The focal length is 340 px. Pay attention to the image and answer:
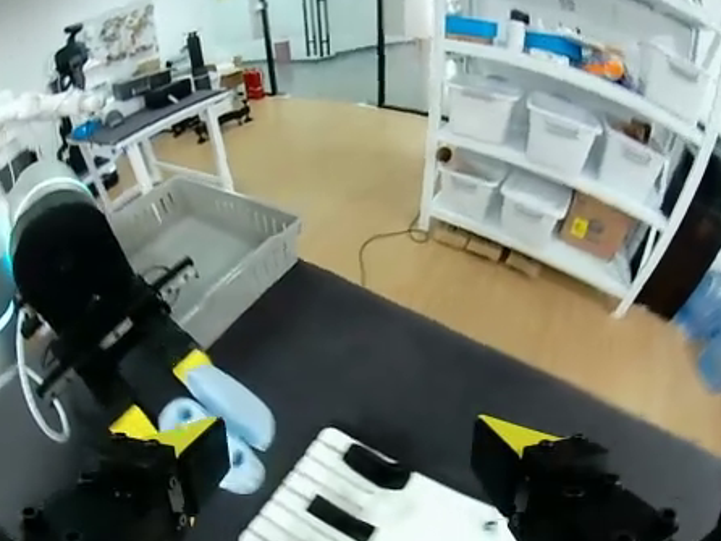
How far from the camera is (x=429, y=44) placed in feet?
9.245

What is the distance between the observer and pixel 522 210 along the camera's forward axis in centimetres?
138.2

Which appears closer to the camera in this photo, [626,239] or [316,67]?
[626,239]

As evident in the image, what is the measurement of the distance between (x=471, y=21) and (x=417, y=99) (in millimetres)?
2432

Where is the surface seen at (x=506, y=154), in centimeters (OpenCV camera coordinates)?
(59.8, -49.2, 126.7)

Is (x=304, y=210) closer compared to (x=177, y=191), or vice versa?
(x=177, y=191)

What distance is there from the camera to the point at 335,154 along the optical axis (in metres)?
2.547

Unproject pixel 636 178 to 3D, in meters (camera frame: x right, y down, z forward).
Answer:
(1.105, -0.406, 1.013)

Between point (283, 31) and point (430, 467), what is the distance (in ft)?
14.937

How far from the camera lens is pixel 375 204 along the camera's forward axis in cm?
201.4

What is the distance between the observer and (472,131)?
1310mm

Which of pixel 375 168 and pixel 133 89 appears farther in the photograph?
pixel 375 168

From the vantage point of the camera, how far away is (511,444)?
7.6cm

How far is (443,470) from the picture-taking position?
29.5 centimetres

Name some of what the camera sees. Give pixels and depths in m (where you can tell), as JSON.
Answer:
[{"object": "case", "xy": [228, 412]}, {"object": "grey box", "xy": [212, 241], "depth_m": 0.566}]

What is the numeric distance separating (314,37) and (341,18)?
1.502 ft

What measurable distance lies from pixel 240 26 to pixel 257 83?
0.972 meters

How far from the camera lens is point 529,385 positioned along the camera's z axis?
0.362 metres
